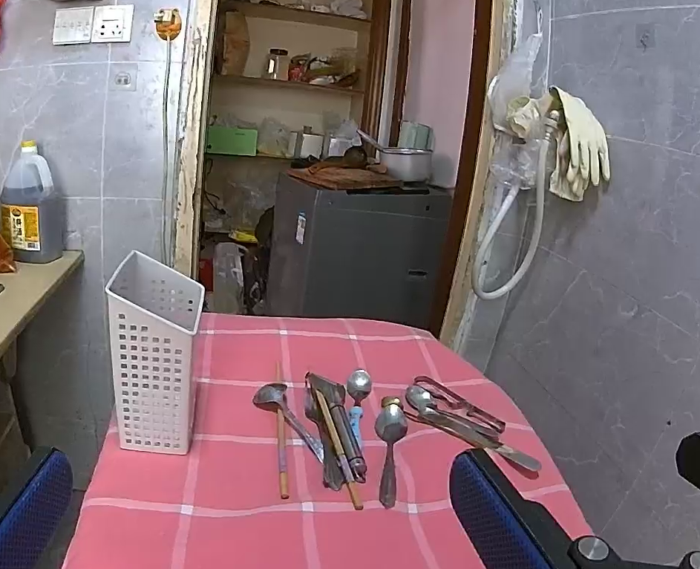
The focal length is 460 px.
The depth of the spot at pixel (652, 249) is 73.1 centimetres.
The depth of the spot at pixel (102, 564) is 24.7 centimetres.
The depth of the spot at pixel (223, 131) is 190.3 centimetres.
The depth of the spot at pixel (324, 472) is 40.6 centimetres.
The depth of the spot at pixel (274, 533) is 32.1 centimetres.
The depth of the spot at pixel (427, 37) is 172.1 centimetres.
